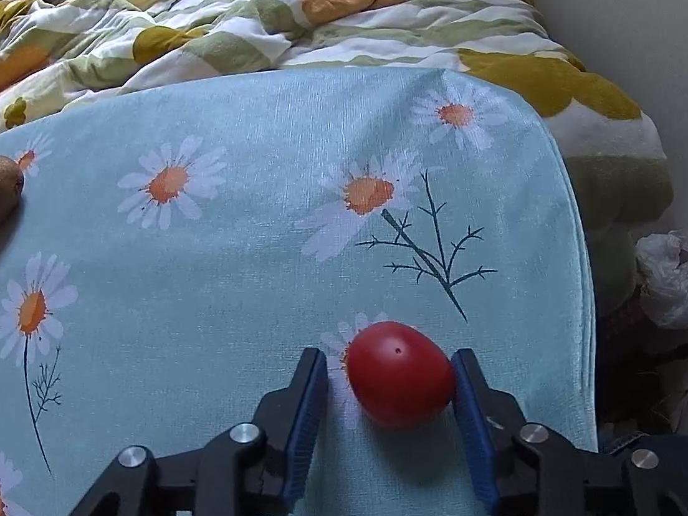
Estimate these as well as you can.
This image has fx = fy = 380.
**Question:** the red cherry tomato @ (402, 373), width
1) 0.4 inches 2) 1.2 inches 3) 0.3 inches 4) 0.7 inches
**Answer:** 2)

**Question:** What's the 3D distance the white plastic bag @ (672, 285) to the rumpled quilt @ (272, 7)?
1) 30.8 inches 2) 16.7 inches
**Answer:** 1)

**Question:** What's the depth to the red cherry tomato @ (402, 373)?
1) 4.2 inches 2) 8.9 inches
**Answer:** 1)

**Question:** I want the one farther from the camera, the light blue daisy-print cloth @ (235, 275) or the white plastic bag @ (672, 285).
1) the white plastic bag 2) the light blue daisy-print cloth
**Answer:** 1)

